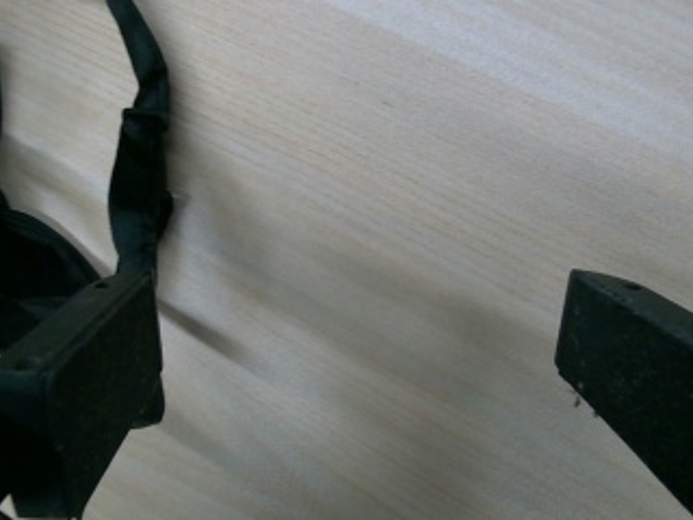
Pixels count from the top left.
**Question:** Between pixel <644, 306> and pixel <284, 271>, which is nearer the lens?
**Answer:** Pixel <644, 306>.

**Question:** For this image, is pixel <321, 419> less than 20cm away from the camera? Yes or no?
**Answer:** Yes.

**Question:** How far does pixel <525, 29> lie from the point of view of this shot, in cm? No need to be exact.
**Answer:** 13cm.

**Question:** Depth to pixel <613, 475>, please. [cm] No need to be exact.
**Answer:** 13cm.

